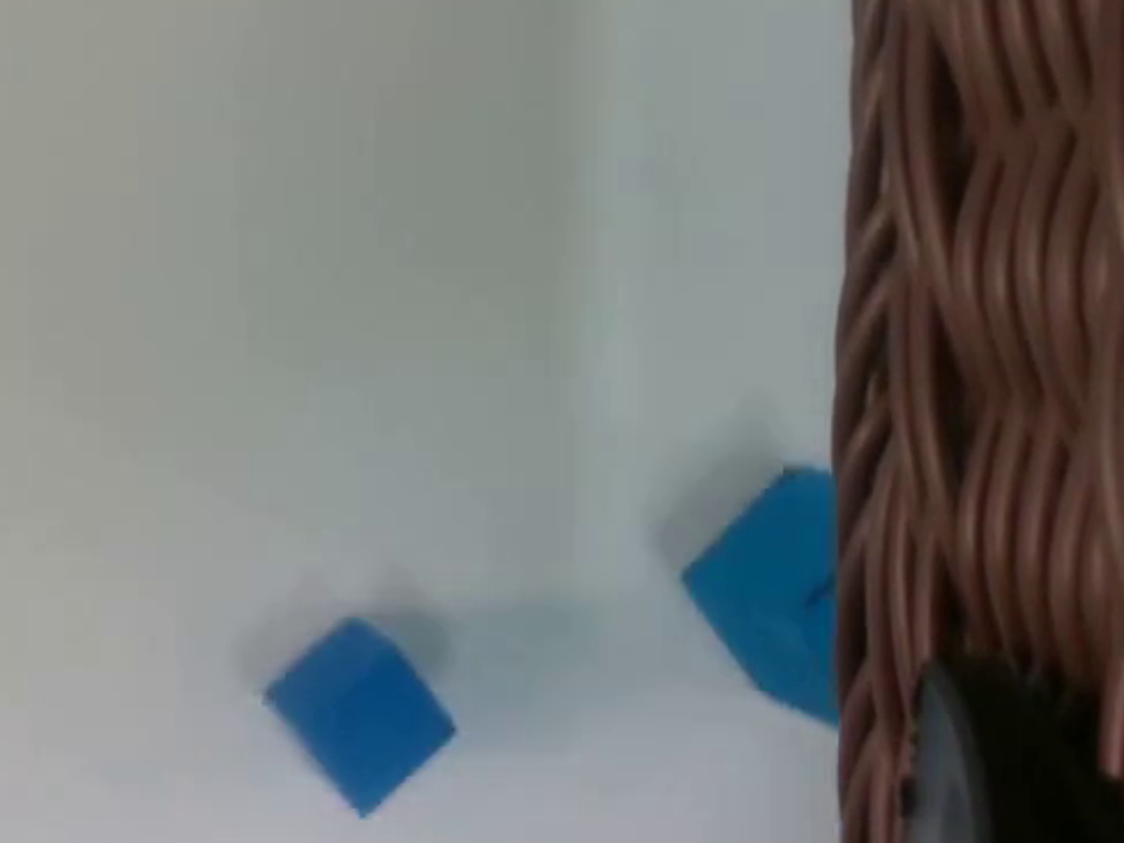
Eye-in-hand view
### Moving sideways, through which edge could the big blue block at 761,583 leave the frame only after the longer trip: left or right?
Left.

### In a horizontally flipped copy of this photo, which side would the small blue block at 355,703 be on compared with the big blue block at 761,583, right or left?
Right.

